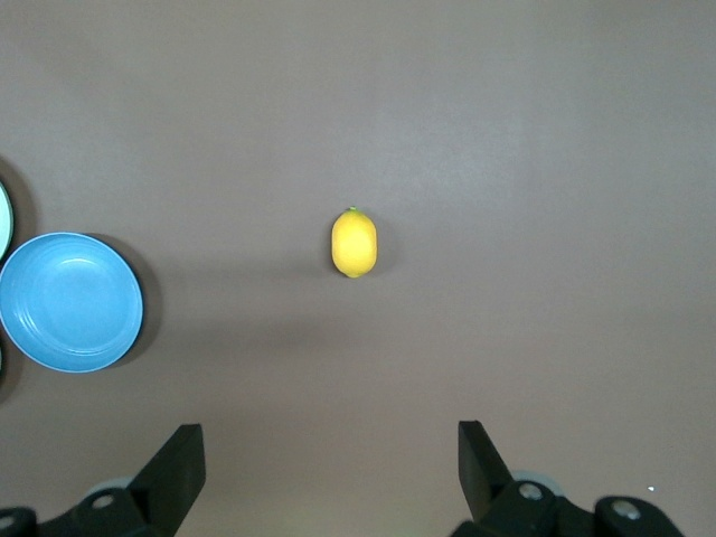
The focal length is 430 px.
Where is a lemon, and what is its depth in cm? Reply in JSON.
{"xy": [355, 243], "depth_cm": 54.8}
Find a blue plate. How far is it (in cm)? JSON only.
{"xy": [72, 300], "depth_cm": 61.0}
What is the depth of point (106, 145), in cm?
58.6
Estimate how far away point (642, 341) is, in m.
0.627
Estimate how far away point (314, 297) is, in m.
0.618
